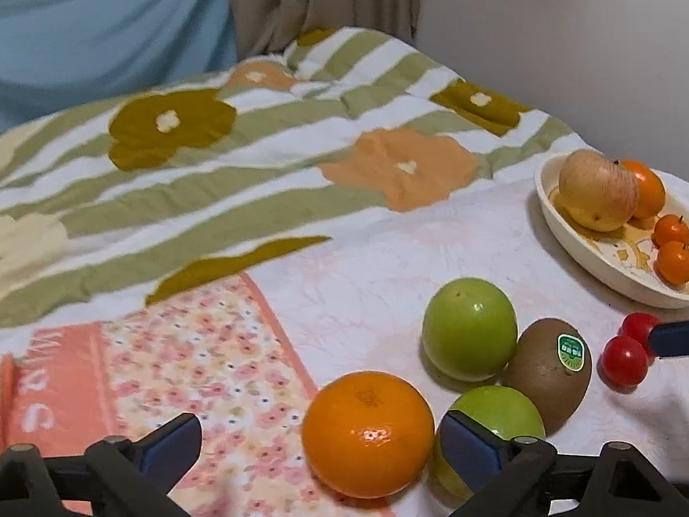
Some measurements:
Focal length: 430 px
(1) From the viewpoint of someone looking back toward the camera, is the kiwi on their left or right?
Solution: Left
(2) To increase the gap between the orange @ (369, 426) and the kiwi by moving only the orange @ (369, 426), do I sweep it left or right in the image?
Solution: Left
